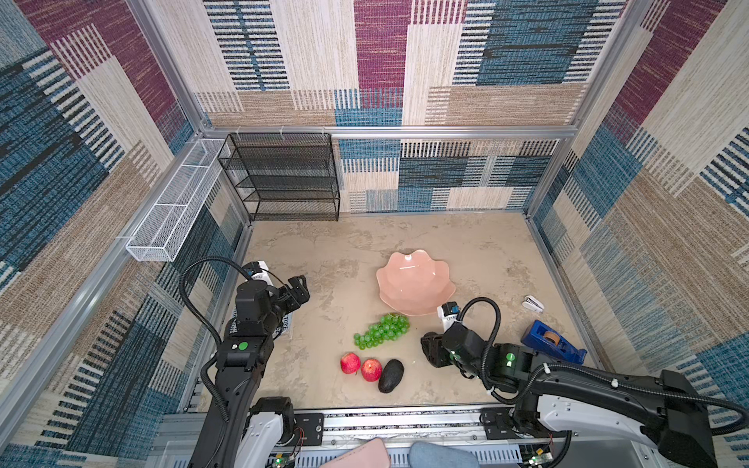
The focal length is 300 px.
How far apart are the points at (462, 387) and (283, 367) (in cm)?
50.9
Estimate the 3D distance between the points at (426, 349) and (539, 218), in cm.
80.3
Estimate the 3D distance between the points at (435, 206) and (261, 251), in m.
0.722
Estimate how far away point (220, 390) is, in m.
0.480
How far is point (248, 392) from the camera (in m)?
0.551
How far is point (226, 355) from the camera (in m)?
0.516
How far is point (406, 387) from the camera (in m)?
0.818
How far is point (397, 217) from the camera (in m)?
1.240
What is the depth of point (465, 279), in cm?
102.9
